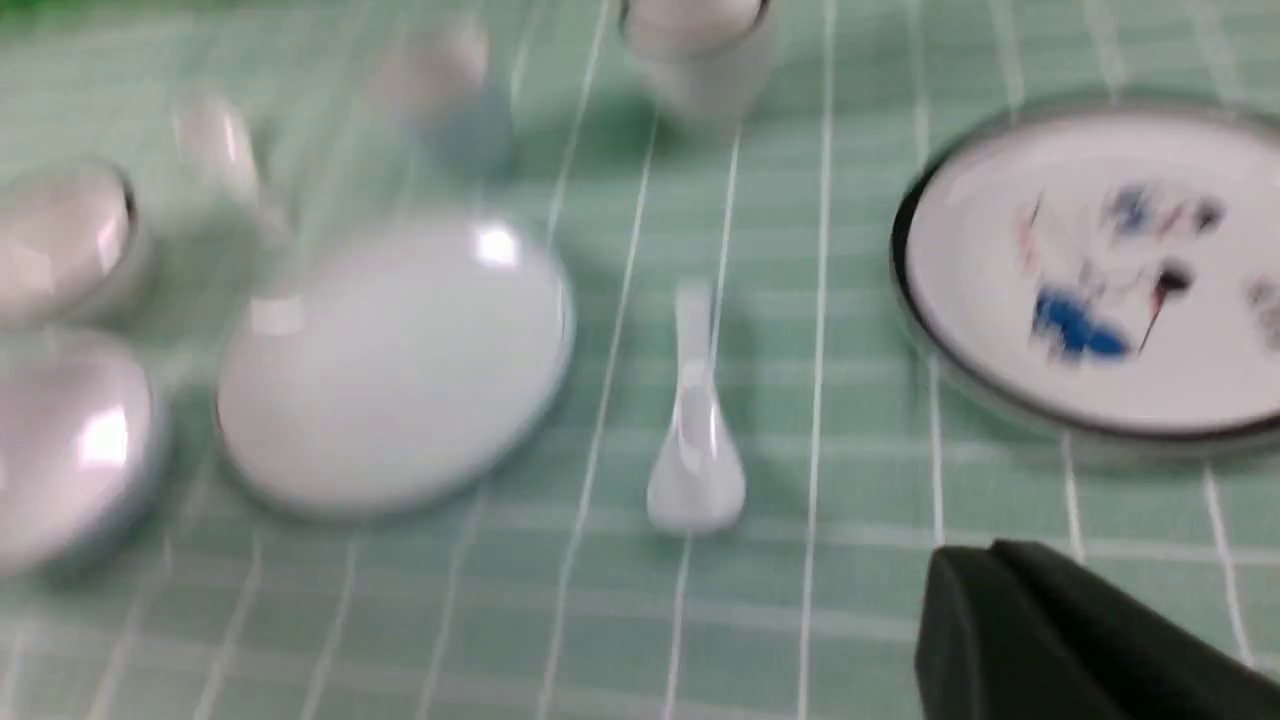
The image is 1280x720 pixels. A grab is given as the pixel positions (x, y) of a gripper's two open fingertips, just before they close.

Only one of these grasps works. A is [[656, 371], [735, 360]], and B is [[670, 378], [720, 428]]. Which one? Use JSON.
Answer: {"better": "A", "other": "finger_hits_object"}

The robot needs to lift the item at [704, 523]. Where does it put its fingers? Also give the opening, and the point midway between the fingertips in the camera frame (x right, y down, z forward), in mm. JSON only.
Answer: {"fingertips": [[655, 404], [746, 399]], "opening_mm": 40, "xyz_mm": [18, 11, 391]}

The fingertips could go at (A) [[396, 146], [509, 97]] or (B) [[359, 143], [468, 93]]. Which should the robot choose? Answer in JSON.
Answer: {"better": "A", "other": "finger_hits_object"}

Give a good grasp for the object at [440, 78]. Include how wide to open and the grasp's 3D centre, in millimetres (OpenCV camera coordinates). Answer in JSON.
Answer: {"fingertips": [[378, 130], [502, 78]], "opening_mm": 81, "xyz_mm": [-132, -165, 550]}

